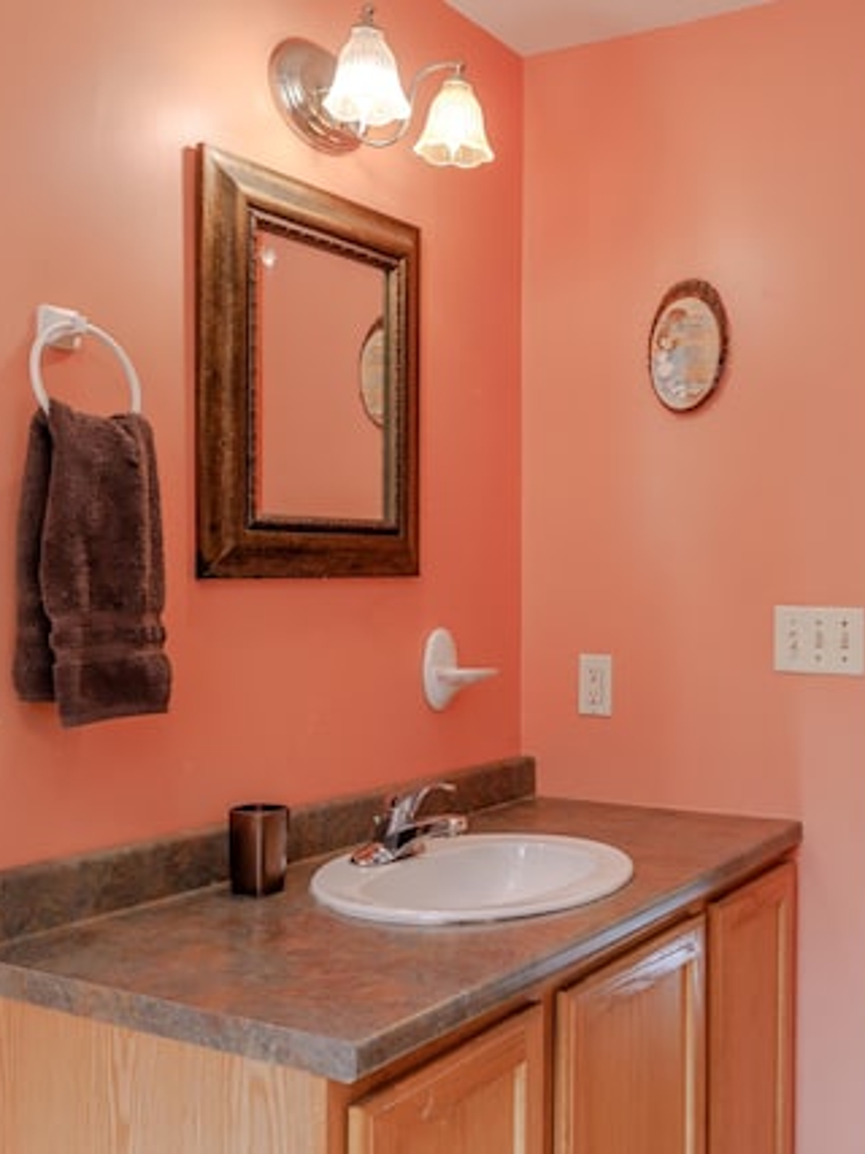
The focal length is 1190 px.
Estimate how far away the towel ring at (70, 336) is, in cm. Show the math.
Edge pixels: (28, 370), (137, 370)
Actual size ≈ 12.8 cm
Size in pixels = 137 − 28 = 109 px
Depth = focal length × actual size ÷ size in pixels = 1190 × 12.8 ÷ 109 = 139.7 cm
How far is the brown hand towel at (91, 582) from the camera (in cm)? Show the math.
Edge pixels: (93, 413), (91, 724)
Actual size ≈ 35.4 cm
Size in pixels = √((93 − 91)² + (724 − 413)²) = 311 px
Depth = focal length × actual size ÷ size in pixels = 1190 × 35.4 ÷ 311 = 135.5 cm
